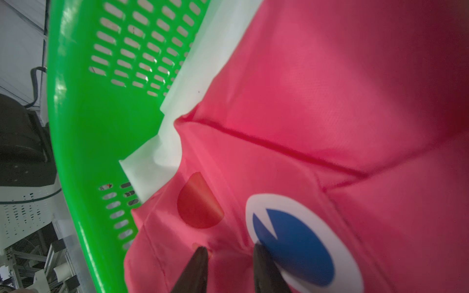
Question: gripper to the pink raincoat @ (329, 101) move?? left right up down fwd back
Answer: About 0.033 m right, 0.078 m up and 0.004 m back.

